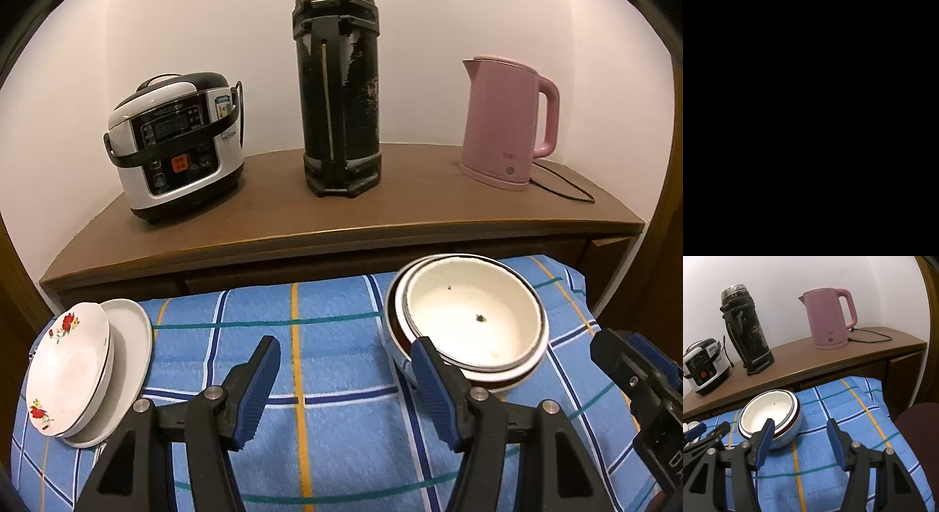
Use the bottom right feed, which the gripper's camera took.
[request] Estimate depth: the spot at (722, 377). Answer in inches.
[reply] I'd say 15.8 in.
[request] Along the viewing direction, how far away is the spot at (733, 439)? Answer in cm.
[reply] Looks like 22.3 cm.
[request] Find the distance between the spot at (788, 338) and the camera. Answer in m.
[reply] Looks like 0.653 m.
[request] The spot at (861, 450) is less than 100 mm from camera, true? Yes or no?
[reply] yes
